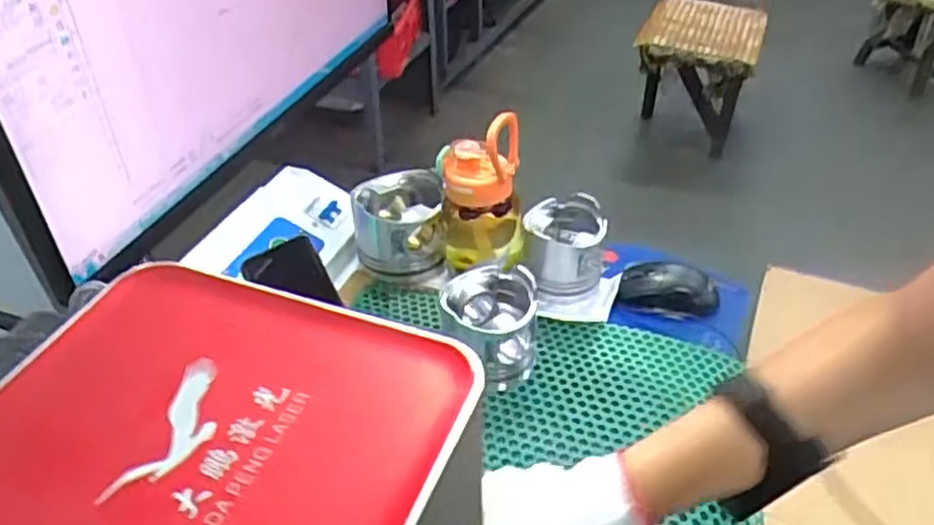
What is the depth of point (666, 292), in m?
0.806
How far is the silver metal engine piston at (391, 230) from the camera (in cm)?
86.9
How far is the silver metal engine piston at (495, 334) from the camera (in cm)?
70.7
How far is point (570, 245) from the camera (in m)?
0.795
